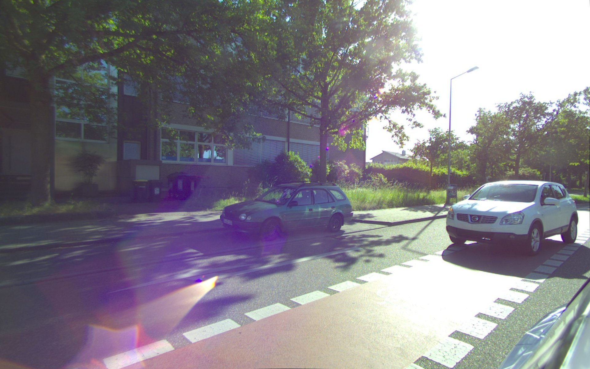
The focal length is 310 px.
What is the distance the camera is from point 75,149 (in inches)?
623

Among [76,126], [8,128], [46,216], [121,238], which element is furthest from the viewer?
[76,126]

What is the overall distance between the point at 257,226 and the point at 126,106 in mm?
14724

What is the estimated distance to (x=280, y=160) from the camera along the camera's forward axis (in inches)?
721

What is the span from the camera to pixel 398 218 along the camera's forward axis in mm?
11624

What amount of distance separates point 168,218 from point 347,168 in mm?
17752

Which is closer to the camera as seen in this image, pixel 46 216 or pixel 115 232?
pixel 115 232

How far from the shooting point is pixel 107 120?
17.0 meters

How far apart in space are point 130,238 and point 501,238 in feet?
27.3

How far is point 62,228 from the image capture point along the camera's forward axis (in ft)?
25.4

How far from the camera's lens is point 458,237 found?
7699mm

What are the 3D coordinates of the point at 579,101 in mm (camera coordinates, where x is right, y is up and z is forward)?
(29165, 7733, 30873)

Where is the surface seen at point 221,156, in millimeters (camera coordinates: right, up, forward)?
(-5136, 1741, 22468)

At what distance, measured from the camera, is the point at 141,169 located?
15.0m

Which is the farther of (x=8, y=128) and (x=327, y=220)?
(x=8, y=128)

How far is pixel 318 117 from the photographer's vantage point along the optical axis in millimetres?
16924

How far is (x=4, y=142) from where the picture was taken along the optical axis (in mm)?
14712

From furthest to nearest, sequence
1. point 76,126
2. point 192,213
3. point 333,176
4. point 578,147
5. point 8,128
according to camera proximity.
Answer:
1. point 578,147
2. point 333,176
3. point 76,126
4. point 8,128
5. point 192,213

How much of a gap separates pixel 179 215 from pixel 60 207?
3298 mm

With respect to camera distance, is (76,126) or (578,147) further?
(578,147)

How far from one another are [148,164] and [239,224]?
386 inches

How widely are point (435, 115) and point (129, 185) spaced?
16432mm

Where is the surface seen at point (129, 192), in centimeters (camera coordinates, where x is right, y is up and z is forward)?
(-783, -54, 1478)
